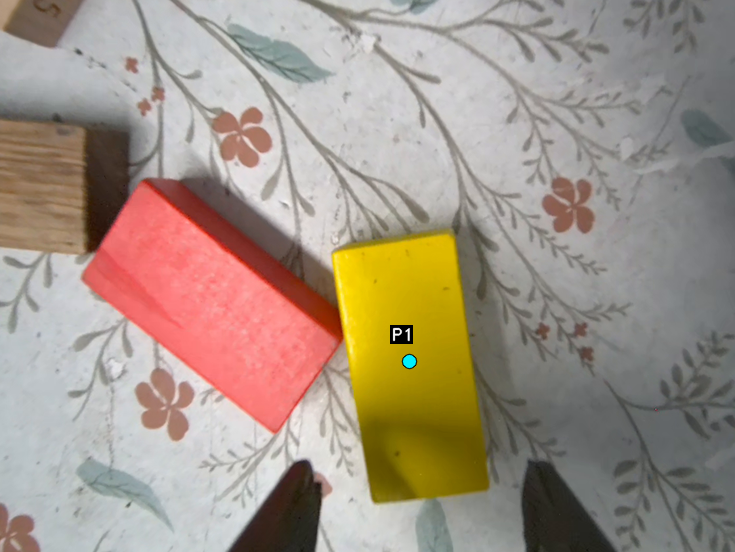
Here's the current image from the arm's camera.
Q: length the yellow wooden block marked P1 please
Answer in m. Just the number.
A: 0.061
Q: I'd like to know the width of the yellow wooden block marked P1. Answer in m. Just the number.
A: 0.030
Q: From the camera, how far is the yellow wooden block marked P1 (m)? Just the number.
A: 0.106
